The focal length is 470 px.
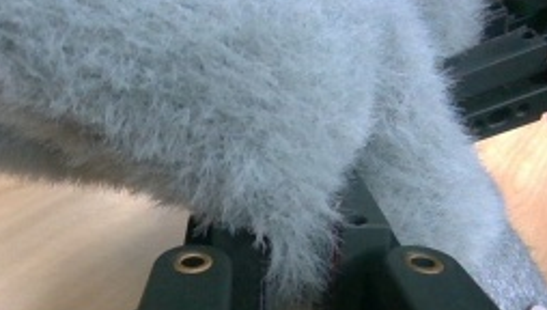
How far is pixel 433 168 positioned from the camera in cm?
10.4

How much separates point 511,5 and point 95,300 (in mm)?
205

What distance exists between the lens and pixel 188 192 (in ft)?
0.281

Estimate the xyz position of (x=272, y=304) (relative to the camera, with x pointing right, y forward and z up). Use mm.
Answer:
(0, 90, -29)

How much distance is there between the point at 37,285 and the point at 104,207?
52mm

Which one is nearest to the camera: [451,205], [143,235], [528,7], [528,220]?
[451,205]

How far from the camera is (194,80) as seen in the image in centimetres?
9.1

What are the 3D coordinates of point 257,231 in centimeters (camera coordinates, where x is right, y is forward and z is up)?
(-0.3, 8.6, -1.4)

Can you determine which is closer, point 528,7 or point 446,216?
point 446,216

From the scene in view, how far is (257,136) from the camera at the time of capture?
0.089m

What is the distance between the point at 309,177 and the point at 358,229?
0.013 meters

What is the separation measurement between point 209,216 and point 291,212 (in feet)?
0.050

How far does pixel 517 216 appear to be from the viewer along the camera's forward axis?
33.9 centimetres

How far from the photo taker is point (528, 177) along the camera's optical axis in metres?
0.366

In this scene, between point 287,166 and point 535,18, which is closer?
point 287,166

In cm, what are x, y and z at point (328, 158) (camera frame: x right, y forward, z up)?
(1.0, 8.9, -0.1)

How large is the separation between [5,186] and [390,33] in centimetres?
21.7

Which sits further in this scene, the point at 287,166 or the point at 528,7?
the point at 528,7

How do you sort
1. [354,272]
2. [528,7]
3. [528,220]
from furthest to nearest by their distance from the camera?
[528,220] → [528,7] → [354,272]

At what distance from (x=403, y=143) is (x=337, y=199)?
21 mm

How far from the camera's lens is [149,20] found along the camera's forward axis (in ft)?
0.288

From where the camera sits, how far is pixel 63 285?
216 millimetres

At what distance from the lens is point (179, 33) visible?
0.089 meters
